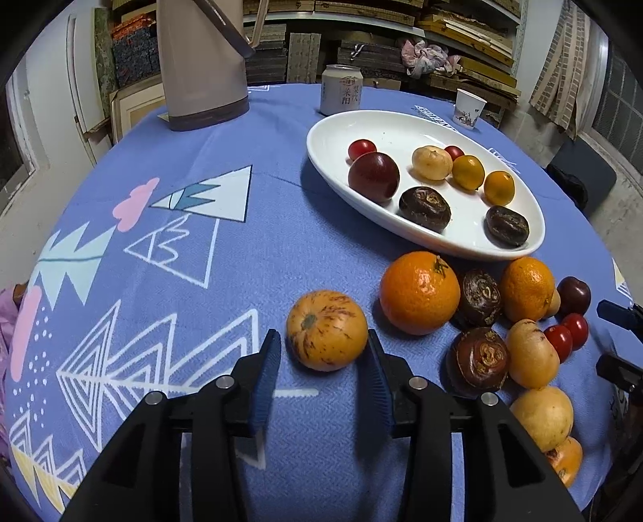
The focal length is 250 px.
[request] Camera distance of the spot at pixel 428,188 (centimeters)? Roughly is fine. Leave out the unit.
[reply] 17
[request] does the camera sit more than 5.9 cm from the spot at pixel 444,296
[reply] Yes.
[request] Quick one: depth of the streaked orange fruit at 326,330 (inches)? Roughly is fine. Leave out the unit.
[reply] 4
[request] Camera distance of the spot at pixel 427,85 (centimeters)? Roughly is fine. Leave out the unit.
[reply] 98
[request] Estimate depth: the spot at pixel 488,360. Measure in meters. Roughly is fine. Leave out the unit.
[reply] 0.10
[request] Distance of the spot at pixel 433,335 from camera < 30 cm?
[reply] Yes.
